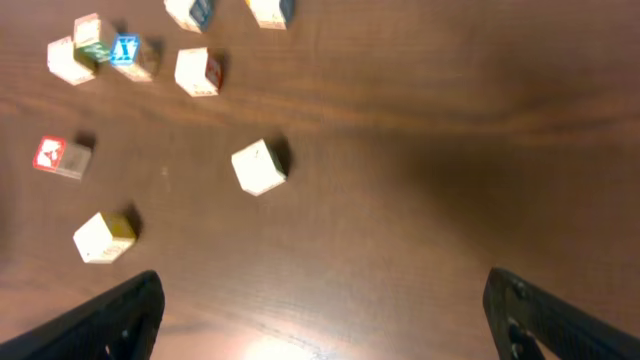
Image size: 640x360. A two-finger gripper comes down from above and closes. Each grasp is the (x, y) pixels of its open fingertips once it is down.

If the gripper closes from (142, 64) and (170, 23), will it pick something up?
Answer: No

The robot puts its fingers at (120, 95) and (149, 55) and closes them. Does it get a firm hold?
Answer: No

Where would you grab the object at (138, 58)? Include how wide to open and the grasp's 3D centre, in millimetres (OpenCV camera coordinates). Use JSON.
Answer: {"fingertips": [[133, 96], [146, 33]], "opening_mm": 75, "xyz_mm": [-187, -121, 341]}

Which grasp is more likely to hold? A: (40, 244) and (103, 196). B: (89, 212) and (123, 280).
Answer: B

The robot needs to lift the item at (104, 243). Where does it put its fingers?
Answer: [[80, 263], [147, 214]]

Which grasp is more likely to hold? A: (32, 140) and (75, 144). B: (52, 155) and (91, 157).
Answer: B

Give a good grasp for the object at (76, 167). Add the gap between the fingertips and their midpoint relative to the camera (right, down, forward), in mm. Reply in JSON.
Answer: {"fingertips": [[78, 180], [80, 136]], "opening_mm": 48, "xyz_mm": [-244, -21, 330]}

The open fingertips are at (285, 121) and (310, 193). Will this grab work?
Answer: No

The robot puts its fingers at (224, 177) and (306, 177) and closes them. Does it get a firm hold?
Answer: Yes

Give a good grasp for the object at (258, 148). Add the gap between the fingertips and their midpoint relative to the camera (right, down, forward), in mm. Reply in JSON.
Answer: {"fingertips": [[236, 184], [291, 159]], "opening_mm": 54, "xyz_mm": [-46, -6, 282]}

